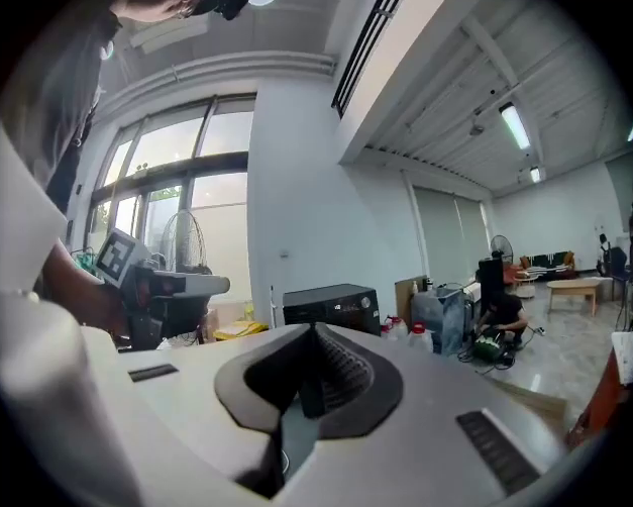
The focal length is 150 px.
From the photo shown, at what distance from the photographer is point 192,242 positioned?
67.87 inches

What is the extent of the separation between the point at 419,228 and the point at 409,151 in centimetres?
126.5

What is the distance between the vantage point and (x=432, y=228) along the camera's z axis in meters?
2.340

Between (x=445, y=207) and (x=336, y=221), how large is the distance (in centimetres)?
262.7

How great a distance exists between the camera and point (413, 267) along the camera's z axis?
1957 millimetres

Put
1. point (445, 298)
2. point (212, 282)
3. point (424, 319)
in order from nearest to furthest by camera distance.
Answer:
point (212, 282) → point (445, 298) → point (424, 319)

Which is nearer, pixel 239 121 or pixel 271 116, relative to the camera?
pixel 271 116

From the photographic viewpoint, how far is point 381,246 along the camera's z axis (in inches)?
73.61

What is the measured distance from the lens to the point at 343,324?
0.869 meters

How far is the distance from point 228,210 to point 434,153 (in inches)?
132.35

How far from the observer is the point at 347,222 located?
1.807m

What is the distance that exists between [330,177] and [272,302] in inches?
64.23

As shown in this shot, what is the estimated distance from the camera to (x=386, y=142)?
1.797 metres

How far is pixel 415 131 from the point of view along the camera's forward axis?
1.509 meters

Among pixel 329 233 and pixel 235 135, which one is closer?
pixel 329 233

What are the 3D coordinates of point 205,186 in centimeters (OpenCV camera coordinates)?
(-164.7, -99.0, 185.4)

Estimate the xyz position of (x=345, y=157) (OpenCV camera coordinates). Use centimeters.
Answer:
(38.4, -126.8, 178.1)

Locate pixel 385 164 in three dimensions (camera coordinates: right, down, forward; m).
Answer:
(1.035, -1.348, 1.981)

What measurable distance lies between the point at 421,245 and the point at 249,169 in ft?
8.508

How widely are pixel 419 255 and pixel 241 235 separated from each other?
252.5 centimetres

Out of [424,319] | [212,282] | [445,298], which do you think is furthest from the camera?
[424,319]

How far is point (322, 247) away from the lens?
1.705 m

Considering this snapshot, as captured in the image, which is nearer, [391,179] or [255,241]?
[255,241]
